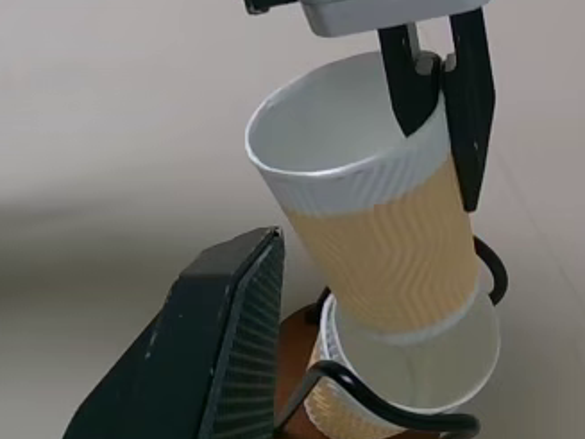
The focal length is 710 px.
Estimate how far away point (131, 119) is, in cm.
43.5
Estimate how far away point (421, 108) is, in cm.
22.1
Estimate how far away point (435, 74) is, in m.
0.220
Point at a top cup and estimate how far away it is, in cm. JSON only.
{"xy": [367, 194], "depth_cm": 21.2}
